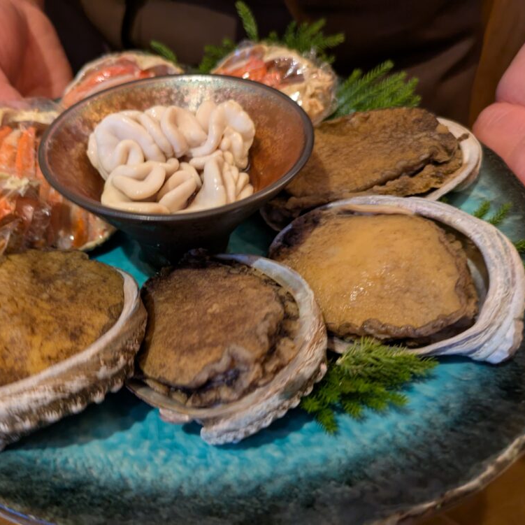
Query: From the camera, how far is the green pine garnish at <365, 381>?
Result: about 33.7cm
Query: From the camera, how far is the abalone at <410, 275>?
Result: about 34.6cm
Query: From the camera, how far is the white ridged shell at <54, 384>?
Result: about 30.9cm
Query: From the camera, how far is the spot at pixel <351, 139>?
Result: about 43.0cm
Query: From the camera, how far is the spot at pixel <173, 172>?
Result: about 38.0cm
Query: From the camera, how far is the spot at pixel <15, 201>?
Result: about 39.4cm
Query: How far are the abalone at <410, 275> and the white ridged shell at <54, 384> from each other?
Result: about 16.6cm
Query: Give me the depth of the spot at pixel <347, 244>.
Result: about 36.8cm
